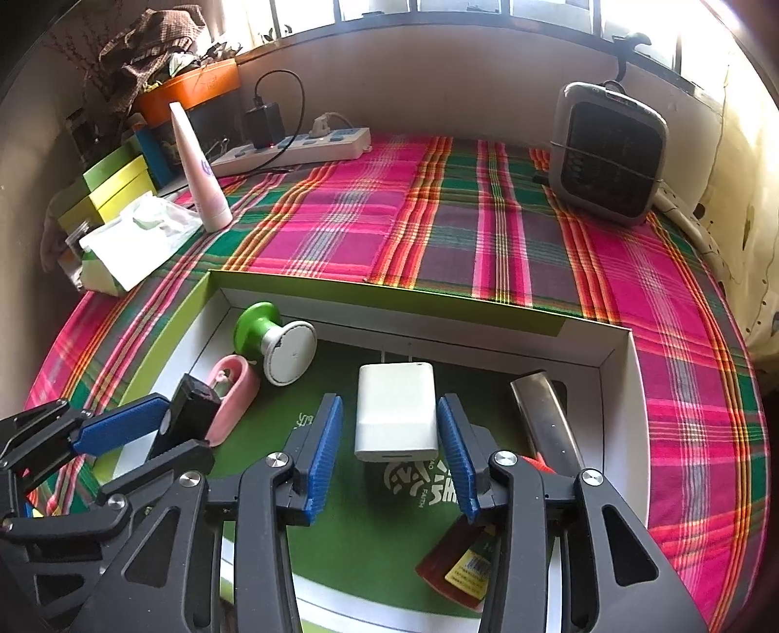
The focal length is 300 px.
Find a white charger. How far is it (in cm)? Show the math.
Location: (396, 394)
Opposite edges: (357, 413), (435, 410)
Span in pixels = √((435 − 357)² + (413 − 410)²) = 78 px
Physical span ≈ 3.1 cm
Distance = focal length × physical span / span in pixels = 300 × 3.1 / 78 = 11.9 cm
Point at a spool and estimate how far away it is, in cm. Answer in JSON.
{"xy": [285, 350], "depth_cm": 13.1}
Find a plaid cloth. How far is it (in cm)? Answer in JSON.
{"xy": [450, 216], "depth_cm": 23.5}
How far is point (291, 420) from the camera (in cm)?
13.6
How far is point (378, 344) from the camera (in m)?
0.158
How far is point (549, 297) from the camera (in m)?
0.173
